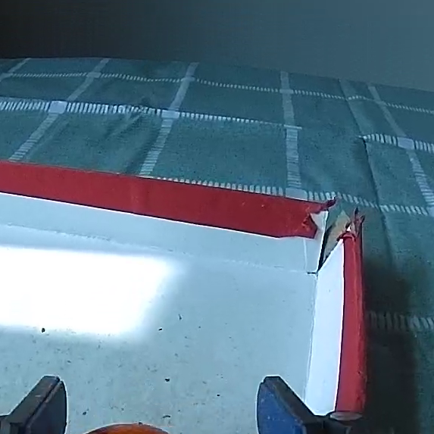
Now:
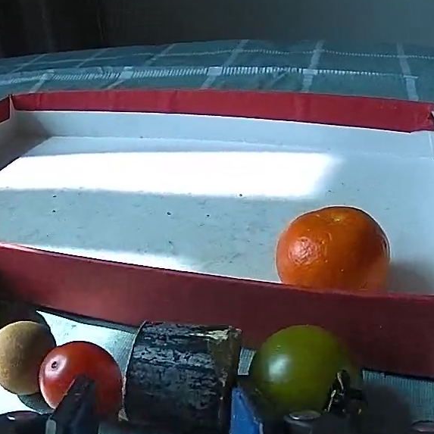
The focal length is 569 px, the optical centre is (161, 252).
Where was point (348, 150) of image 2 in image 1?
[196, 254]
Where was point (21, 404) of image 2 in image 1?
out of view
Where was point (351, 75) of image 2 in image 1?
[221, 120]
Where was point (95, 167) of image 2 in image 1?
out of view
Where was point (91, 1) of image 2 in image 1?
out of view
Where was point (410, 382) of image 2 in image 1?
out of view
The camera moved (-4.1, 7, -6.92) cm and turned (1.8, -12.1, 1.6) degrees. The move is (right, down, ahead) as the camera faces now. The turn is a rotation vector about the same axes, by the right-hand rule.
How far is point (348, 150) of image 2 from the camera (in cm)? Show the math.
Same point in image 1: (196, 254)
Lens distortion: too large to triangulate
Depth by eye: about 32.7 cm
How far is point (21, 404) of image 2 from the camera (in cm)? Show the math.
Same point in image 1: out of view, so can't triangulate
Depth by eye: about 19.1 cm
